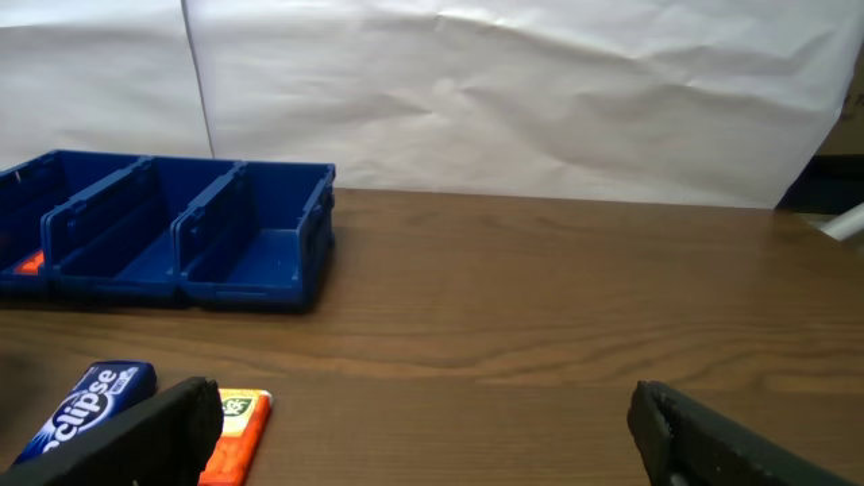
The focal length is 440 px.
From the fingertips, the distance to the tray located at (257, 257) comes to 38.8 centimeters.
Using the gripper's own axes, the move from the fingertips to the orange box located at (242, 415) is 11.7 centimeters left, 14.3 centimeters down and 11.2 centimeters forward.
The straight-line distance between the gripper tips and the blue pack located at (93, 402) is 26.1 centimeters.
